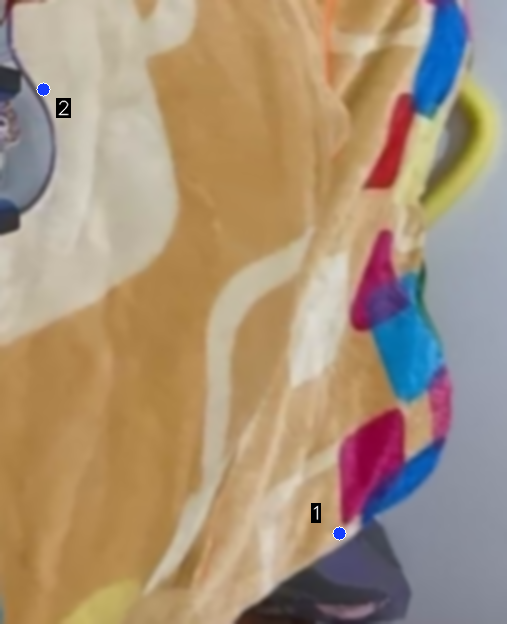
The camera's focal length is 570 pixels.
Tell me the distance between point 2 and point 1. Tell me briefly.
Around 0.532 m, point to point.

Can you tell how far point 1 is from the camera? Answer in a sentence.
It's about 0.581 m away.

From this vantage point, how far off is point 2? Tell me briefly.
Somewhere near 0.198 m.

